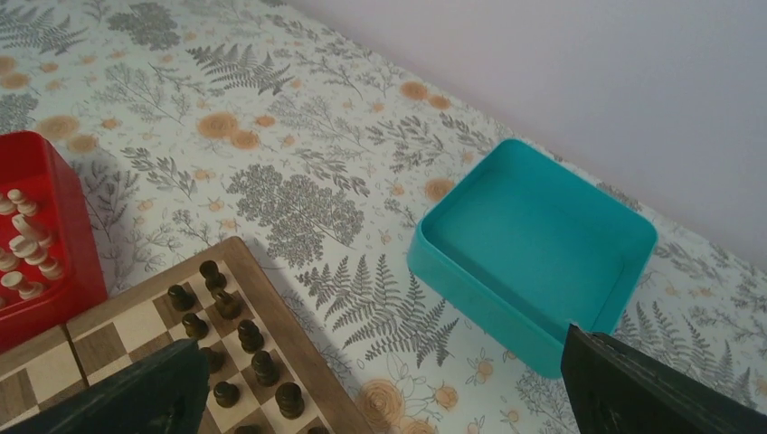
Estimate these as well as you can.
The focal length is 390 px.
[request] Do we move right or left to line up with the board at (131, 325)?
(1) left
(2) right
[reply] (1) left
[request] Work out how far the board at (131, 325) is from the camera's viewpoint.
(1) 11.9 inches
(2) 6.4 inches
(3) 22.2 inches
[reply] (1) 11.9 inches
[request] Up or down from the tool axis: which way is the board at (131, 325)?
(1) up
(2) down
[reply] (2) down
